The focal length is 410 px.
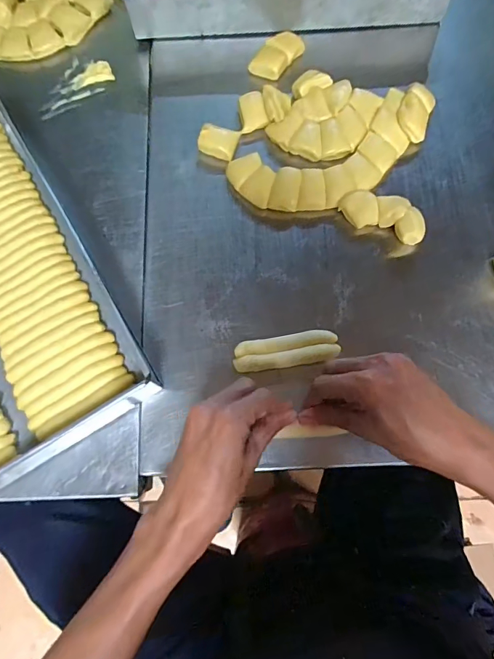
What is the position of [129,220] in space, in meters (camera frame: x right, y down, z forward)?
(-0.136, -0.127, 0.477)

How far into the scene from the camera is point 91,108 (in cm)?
52.0

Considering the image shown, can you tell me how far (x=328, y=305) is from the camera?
43.7 centimetres

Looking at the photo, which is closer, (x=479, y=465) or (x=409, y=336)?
(x=479, y=465)

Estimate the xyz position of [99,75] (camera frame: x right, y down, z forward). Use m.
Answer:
(-0.191, -0.328, 0.531)

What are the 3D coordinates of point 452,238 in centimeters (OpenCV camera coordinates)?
(22.4, -9.9, 44.8)

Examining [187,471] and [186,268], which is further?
[186,268]

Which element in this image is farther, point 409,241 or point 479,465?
point 409,241

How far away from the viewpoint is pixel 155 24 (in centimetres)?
51.9

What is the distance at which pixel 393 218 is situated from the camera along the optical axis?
0.441 metres

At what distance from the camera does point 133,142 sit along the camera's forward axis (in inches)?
19.67

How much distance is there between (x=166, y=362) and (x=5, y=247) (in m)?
0.225

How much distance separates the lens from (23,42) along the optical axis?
545 millimetres

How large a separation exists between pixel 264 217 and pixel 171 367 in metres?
0.194

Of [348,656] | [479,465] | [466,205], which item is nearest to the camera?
[479,465]

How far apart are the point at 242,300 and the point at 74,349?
178mm

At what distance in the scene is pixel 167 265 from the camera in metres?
0.452

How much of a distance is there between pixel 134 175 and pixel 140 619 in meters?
0.439

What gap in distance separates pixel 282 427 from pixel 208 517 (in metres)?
0.097

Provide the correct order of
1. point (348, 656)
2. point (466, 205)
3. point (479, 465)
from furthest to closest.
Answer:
point (466, 205)
point (348, 656)
point (479, 465)

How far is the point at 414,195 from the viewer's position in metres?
0.468

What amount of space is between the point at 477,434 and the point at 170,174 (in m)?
0.409

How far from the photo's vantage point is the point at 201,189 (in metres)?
0.473
